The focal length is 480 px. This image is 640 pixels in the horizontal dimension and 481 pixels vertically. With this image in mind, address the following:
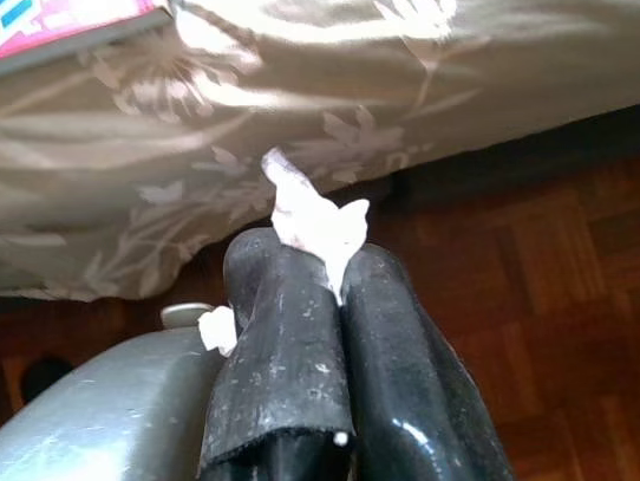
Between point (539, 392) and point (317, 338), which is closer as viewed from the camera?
point (317, 338)

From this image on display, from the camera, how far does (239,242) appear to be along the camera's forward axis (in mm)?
95

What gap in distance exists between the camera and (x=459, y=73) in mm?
257

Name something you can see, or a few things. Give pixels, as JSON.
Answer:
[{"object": "small white paper scrap", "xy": [311, 215]}]

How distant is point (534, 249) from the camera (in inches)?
26.57

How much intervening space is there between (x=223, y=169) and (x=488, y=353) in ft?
1.768

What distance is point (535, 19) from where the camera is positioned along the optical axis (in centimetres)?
24.5

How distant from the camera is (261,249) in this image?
8.6 cm

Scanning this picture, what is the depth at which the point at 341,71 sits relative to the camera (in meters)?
0.241

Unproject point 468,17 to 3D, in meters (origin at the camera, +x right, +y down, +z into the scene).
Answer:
(0.075, -0.113, 0.239)

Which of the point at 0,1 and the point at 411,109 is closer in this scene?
the point at 0,1

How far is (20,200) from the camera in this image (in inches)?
9.76

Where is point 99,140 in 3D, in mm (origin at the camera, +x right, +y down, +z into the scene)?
(-113, -51, 239)

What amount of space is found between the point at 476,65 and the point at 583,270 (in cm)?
53.4

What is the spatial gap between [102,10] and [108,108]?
4.5 cm

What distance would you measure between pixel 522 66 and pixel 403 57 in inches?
2.96

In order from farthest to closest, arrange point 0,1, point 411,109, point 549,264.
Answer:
point 549,264, point 411,109, point 0,1

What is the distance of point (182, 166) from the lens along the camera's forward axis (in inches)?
10.09
